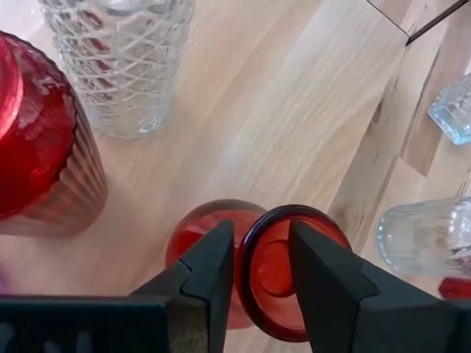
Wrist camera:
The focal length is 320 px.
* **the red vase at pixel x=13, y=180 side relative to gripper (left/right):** Left
